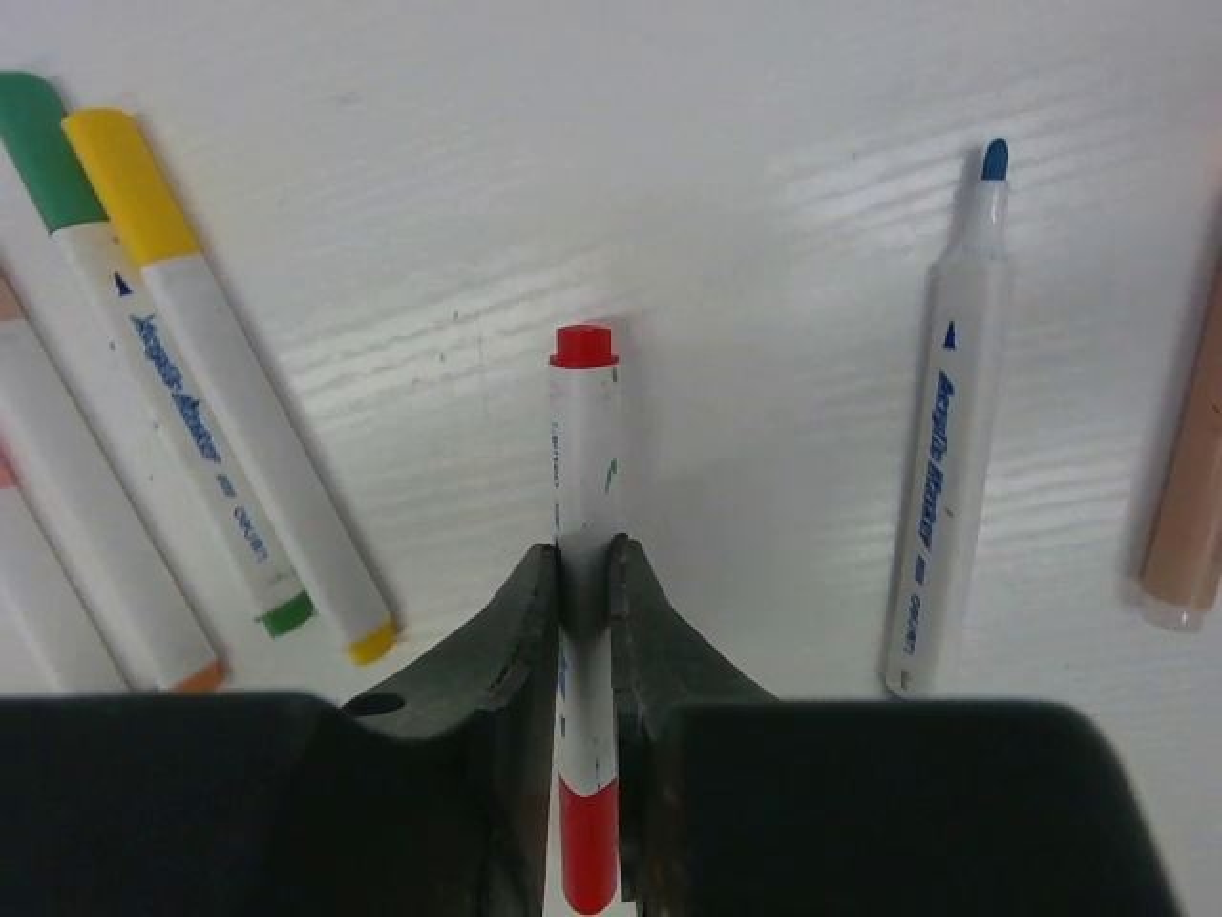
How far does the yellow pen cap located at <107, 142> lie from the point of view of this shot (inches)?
about 6in

